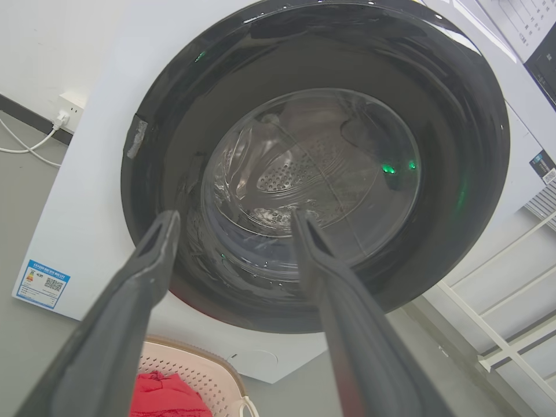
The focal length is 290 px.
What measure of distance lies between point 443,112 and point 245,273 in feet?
1.169

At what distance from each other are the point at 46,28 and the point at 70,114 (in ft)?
0.842

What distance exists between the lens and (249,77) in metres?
0.307

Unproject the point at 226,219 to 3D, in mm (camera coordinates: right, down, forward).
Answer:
(-83, 18, 452)

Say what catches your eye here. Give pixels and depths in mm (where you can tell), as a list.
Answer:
- basket (202,370): 530 mm
- white rack (538,331)

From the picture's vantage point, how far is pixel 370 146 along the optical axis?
41.6 centimetres

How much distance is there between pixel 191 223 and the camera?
40.5cm

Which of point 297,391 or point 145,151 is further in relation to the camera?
point 297,391

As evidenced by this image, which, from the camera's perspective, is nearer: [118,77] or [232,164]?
[118,77]

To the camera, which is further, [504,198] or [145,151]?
[504,198]

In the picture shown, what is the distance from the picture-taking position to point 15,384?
0.403m

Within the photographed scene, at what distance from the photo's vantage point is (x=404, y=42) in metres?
0.310

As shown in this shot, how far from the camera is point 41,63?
2.464 feet

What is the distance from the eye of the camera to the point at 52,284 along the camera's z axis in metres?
0.454

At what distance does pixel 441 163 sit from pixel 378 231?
13.9 cm

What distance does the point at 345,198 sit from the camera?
484mm

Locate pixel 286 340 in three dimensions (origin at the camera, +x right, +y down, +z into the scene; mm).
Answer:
(17, 282, 622)

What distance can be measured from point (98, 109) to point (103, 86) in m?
0.029
